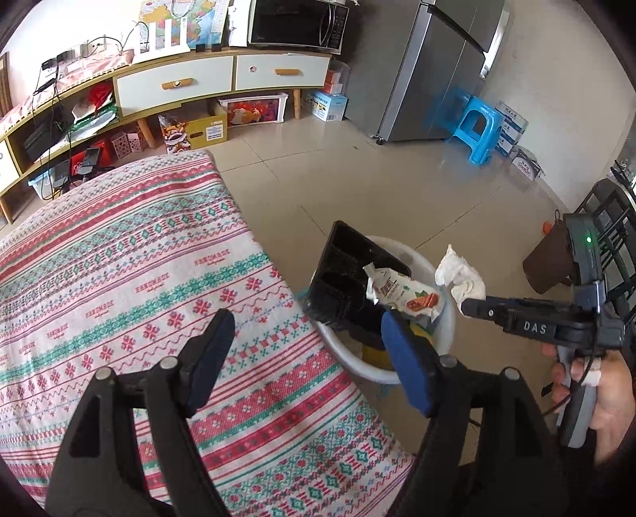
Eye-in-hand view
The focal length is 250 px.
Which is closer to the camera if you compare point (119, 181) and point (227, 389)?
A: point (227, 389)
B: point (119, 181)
A
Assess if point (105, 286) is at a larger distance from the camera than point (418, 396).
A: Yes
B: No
A
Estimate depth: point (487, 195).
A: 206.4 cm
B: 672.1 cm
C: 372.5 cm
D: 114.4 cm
D
